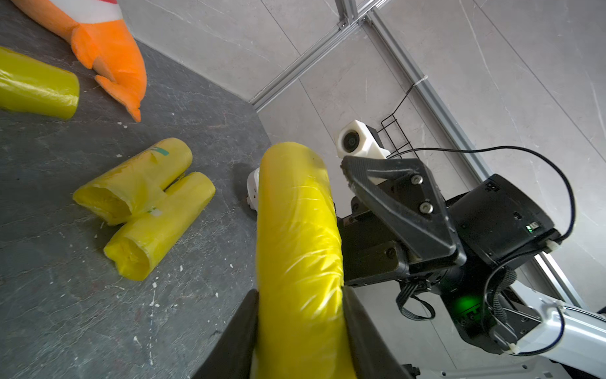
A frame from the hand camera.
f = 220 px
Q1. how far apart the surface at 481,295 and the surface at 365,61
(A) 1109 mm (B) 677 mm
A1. (B)

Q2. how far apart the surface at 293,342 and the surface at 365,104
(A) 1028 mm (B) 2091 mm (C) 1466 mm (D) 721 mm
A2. (D)

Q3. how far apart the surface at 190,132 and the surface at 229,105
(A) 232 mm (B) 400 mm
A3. (A)

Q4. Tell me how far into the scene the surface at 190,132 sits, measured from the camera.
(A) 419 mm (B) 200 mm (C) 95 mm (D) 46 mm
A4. (A)

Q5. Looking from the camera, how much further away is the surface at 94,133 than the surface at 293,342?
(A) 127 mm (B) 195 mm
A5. (B)

